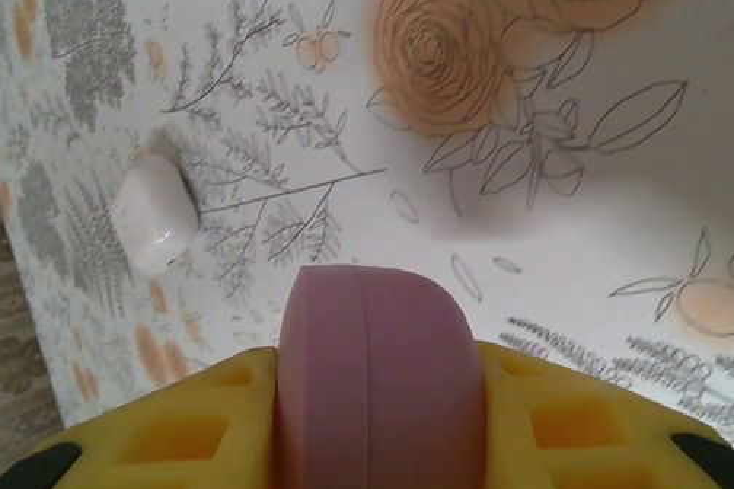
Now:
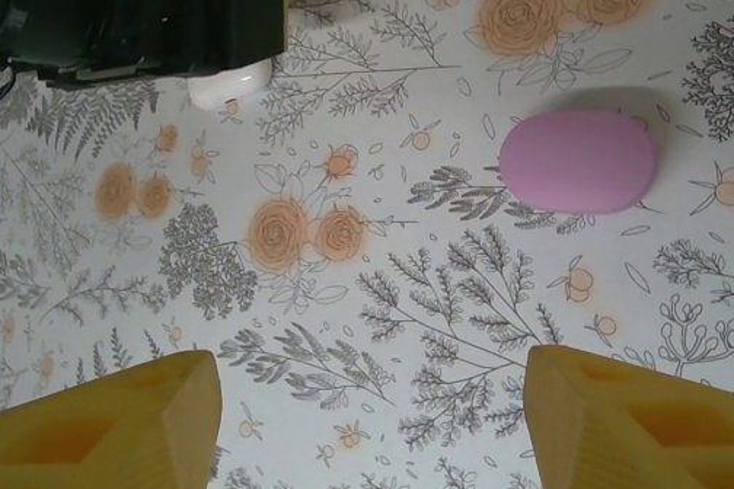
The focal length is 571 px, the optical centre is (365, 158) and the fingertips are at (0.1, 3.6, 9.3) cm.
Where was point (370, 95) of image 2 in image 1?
[299, 231]
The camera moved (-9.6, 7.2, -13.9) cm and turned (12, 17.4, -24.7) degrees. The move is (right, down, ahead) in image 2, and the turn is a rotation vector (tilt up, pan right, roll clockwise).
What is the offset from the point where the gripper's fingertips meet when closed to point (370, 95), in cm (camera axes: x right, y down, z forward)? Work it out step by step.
Match in image 1: (299, 231)
Lens distortion: small
Without the rotation = (299, 231) rotated by (-12, -17.4, 24.7) degrees = (51, 287)
Shift in x = 51 − 370 = -319 px
Pixels from centre = 51 − 365 = -314 px
Depth = (focal length × move right − pixels from centre × move ahead) / shift = (571 × (-9.6) − (-314) × (-13.9)) / (-319) = (-5481.6 − 4364.6) / (-319) = -9846.2 / (-319) = 30.9 cm
Right of the camera = (x − centre x) × depth / focal length = (370 − 365) × 30.9 / 571 = 0.3 cm
Down from the camera = (y − centre y) × depth / focal length = (95 − 158) × 30.9 / 571 = -3.4 cm
Offset = (right, down, depth) − fingertips = (0.3, -3.4, 30.9) − (0.1, 3.6, 9.3) = (0.2, -7.0, 21.6) cm
Between the fingers? no
